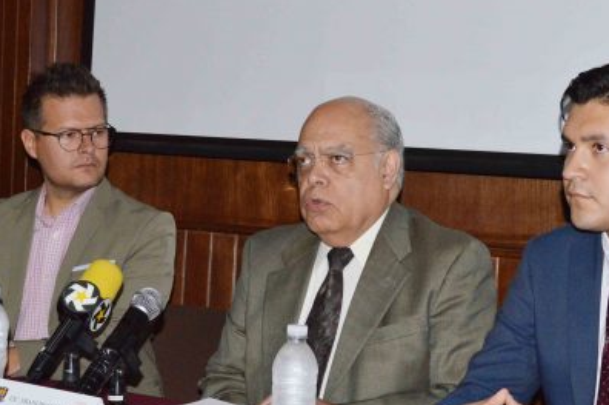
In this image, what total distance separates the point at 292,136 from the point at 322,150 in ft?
3.64

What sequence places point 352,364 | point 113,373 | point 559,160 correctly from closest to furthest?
point 113,373 → point 352,364 → point 559,160

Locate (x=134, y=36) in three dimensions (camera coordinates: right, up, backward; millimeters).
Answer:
(-587, 573, -4767)

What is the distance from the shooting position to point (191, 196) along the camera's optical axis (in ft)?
15.1

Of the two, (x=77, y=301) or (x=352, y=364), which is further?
(x=352, y=364)

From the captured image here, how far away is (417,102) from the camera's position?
3.99 m

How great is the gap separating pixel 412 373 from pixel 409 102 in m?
1.13

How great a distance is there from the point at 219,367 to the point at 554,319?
1.01 metres

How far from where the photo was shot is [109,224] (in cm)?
384

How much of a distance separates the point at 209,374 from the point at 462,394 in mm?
869

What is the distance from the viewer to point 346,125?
322 cm

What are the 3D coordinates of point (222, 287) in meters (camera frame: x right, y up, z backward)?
(-0.28, -0.28, -4.58)

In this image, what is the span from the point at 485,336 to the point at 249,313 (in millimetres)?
606

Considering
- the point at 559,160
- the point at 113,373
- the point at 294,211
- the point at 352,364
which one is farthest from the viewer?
the point at 294,211

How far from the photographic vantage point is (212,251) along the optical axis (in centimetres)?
459

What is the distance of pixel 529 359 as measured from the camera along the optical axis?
9.16 ft

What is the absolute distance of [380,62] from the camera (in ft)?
13.4

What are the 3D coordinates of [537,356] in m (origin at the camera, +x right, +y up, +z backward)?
(0.48, -0.32, -2.78)

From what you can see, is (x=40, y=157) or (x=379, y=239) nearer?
(x=379, y=239)

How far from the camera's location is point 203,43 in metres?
4.56

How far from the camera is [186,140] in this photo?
4583 millimetres

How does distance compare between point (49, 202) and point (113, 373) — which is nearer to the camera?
point (113, 373)

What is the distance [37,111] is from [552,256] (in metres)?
1.80
